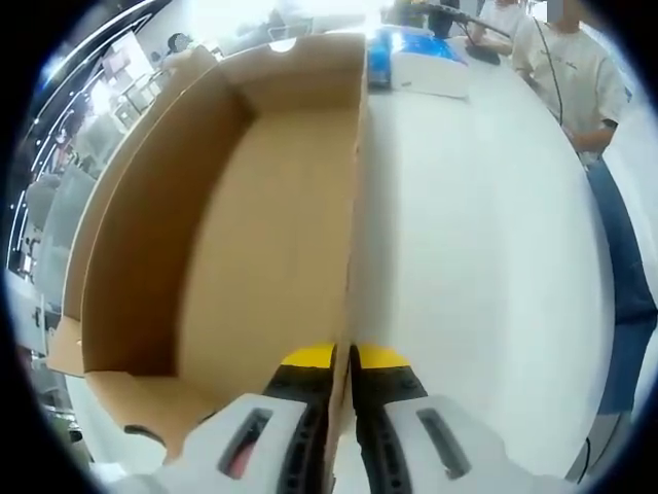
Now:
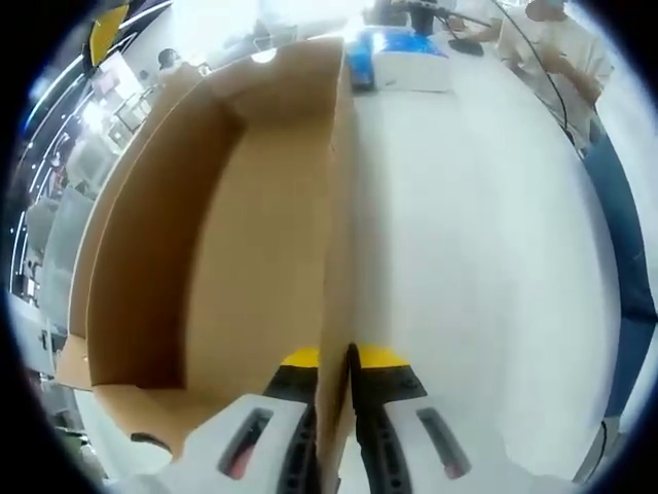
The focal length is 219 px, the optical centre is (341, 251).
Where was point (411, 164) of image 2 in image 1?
[422, 166]
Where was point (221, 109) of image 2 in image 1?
[234, 96]
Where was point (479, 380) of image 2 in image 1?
[473, 385]
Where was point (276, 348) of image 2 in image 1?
[273, 339]
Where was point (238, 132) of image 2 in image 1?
[249, 119]
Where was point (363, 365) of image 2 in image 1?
on the gripper
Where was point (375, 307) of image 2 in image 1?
[377, 305]
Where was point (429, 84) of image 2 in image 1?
[445, 89]
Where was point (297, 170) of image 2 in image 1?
[308, 162]
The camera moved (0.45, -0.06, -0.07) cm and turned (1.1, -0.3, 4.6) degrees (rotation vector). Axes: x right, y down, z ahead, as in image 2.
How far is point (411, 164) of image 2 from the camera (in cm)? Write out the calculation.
In image 1: (422, 166)
Lens distortion: too large to triangulate
Depth: about 16.7 cm
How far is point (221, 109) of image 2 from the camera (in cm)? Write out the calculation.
In image 1: (234, 96)
Lens distortion: too large to triangulate
Depth: about 17.4 cm
